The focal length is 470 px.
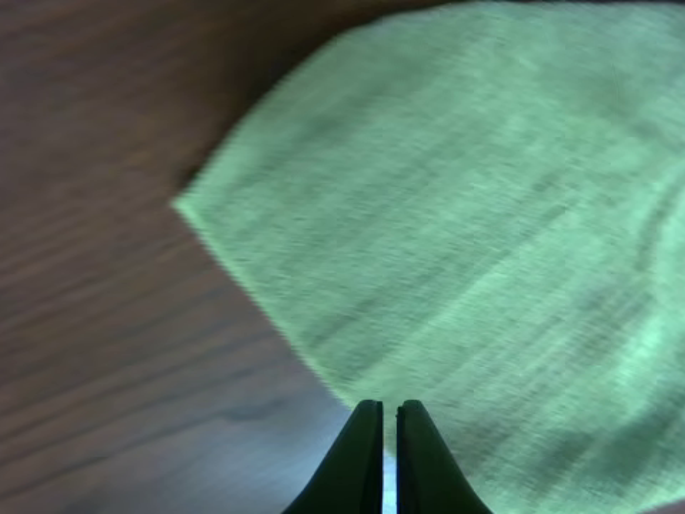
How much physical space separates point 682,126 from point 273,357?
0.236m

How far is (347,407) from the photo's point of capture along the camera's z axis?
22.3cm

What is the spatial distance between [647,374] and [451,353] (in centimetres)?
10.9

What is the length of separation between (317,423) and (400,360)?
4.9 centimetres

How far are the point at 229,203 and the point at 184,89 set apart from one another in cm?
5.1

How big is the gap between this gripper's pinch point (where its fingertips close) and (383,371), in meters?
0.130

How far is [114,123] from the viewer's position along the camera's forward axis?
0.204 meters

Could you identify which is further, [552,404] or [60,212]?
[552,404]

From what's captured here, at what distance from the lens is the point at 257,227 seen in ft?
0.696

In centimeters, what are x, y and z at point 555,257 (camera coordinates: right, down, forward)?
(10.7, 0.0, 22.4)

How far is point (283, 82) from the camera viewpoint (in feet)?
0.679

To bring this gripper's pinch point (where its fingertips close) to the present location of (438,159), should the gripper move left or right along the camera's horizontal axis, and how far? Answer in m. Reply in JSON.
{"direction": "right", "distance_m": 0.037}

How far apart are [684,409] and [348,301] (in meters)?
0.182

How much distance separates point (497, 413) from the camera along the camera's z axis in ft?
0.751

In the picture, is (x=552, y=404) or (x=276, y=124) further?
(x=552, y=404)

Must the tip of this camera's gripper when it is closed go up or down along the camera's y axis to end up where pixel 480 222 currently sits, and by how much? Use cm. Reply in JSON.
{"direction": "up", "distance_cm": 5.1}

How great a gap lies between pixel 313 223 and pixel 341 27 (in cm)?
8.8

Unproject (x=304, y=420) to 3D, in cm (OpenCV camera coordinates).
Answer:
(-1.7, 7.8, 22.2)

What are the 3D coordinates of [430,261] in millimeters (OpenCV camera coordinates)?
(42, 2, 219)

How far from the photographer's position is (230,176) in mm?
209

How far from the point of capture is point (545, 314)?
0.226 meters

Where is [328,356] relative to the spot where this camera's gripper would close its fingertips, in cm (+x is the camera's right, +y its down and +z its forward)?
(-1.4, 1.3, 12.5)

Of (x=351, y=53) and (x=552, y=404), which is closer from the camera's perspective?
(x=351, y=53)

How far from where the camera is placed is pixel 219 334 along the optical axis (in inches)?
8.49

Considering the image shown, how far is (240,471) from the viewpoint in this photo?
0.730ft
